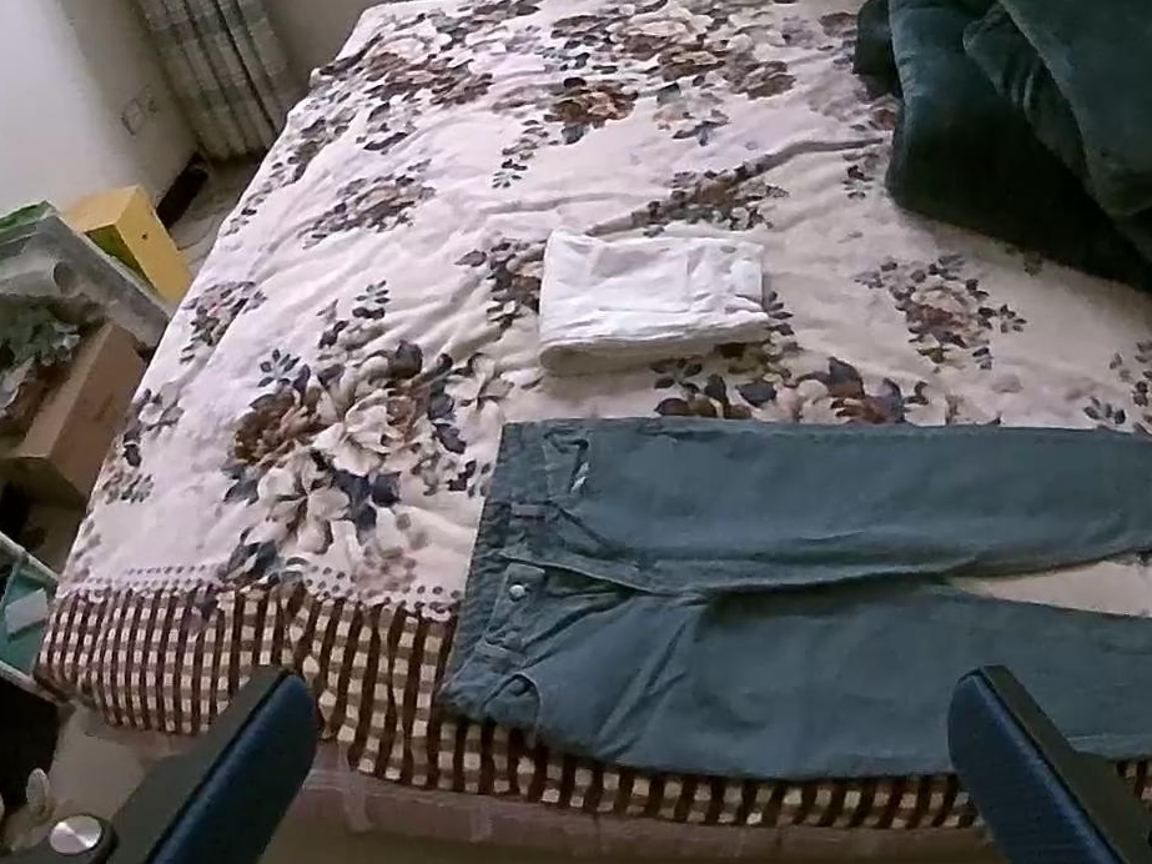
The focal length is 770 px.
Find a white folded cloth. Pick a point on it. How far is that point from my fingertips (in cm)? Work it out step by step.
Where the fingertips would meet: pixel (632, 638), depth ≈ 13.1 cm
White folded cloth: pixel (652, 296), depth ≈ 95.6 cm
Forward = object depth - fingertip depth = 95.6 - 13.1 = 82.5 cm
Right of the fingertips ≈ 2.4 cm
Down from the fingertips ≈ -21.5 cm
Total distance = sqrt(forward^2 + right^2 + down^2) = sqrt(82.5^2 + 2.4^2 + (-21.5)^2) = 85.3 cm
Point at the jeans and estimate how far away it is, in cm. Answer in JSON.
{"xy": [801, 584], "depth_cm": 74.3}
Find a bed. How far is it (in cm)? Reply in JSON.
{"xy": [377, 296], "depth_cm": 103.8}
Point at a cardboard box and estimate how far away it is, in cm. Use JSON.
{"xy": [63, 402], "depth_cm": 143.5}
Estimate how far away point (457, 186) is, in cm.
117.0
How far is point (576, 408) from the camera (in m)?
0.903
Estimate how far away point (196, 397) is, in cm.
96.8
